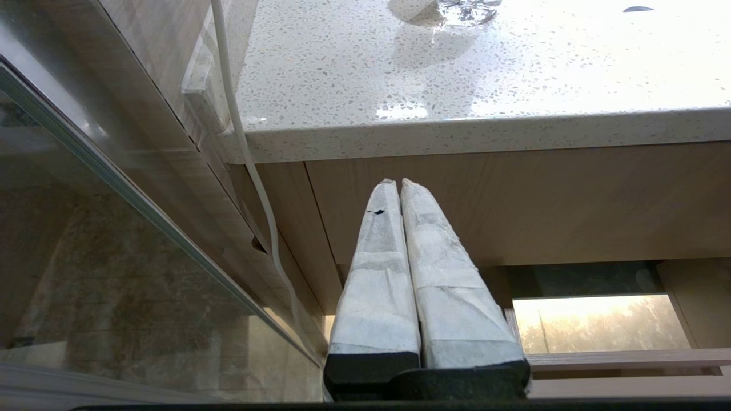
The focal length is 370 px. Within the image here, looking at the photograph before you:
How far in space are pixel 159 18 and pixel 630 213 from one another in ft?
1.740

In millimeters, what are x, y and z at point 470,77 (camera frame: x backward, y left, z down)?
(-293, -83, -110)

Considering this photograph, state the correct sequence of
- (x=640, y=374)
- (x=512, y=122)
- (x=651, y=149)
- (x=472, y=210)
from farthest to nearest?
1. (x=640, y=374)
2. (x=472, y=210)
3. (x=651, y=149)
4. (x=512, y=122)

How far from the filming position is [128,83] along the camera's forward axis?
0.708 ft

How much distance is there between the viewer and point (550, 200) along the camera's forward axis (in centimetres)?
43.1

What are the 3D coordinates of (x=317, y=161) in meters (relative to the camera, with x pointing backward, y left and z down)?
(-0.349, 0.045, -0.051)

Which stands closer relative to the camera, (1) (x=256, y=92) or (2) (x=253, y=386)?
(1) (x=256, y=92)

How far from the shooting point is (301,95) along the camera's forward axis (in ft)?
0.944

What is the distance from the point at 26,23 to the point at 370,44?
0.731 ft

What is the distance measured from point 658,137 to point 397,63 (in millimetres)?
225

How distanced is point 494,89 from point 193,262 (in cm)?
29.3

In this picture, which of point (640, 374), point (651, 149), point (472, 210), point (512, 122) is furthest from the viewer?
point (640, 374)

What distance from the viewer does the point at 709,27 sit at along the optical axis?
315mm

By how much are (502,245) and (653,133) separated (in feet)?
0.877

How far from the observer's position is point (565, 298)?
0.834 meters

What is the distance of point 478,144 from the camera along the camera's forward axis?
0.999 feet

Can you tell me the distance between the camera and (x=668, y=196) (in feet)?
1.405

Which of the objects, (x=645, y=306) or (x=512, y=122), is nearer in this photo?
(x=512, y=122)

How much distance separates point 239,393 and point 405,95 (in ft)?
1.186

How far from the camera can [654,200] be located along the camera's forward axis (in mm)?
439

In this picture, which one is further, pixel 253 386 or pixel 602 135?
pixel 253 386

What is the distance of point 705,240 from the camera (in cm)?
55.1

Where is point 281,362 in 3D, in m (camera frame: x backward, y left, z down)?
(-0.581, 0.132, 0.229)
